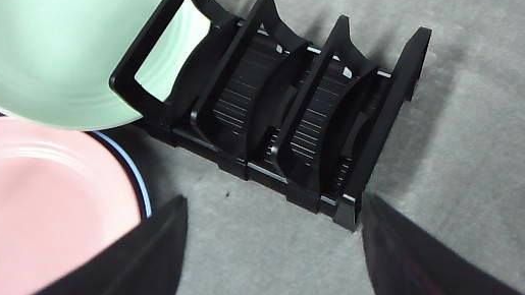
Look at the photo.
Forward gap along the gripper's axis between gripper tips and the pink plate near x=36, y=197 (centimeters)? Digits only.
19.5

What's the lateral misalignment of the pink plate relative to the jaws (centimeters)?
left by 17.9

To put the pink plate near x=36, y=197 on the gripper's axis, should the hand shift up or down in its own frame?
down

